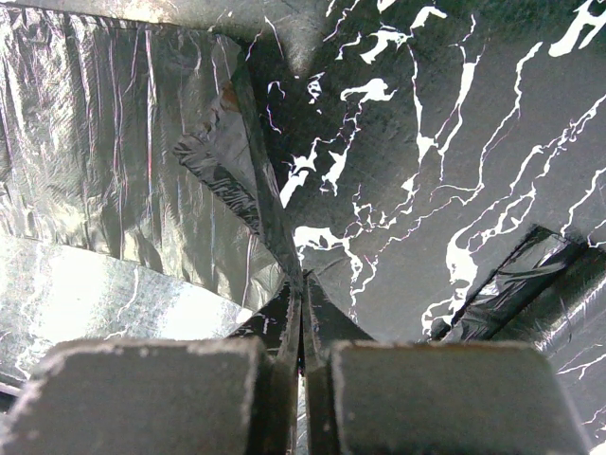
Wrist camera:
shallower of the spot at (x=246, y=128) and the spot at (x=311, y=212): spot at (x=246, y=128)
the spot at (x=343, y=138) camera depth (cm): 17
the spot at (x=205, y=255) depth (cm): 20
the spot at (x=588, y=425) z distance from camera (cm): 25
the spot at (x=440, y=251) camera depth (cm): 20
